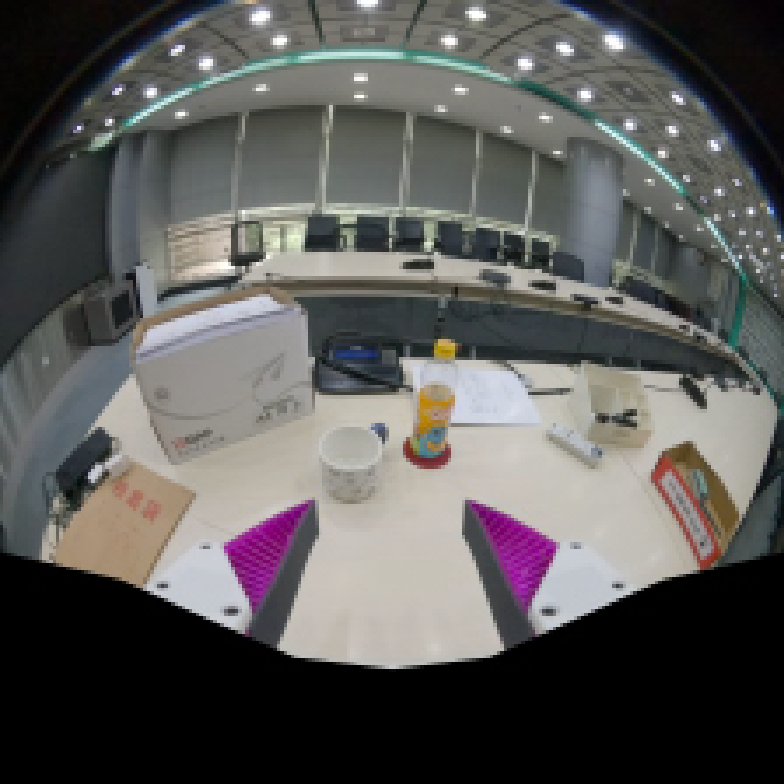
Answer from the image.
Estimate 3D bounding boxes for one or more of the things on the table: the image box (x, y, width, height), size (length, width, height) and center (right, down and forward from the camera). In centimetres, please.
1. white cup: [318, 427, 64, 77]; [9.7, 9.5, 8.1]; [-6.4, 11.4, 45.7] cm

